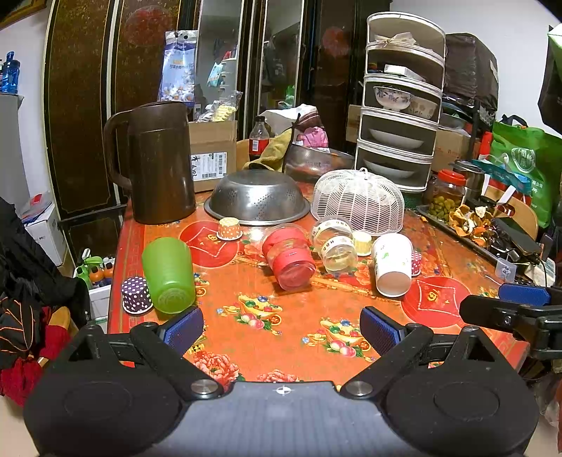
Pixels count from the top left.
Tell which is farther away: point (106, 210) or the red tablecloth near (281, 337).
Point (106, 210).

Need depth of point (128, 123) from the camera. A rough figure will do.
411 millimetres.

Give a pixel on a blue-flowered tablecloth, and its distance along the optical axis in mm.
No blue-flowered tablecloth in this image.

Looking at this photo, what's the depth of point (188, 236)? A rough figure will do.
474 millimetres.

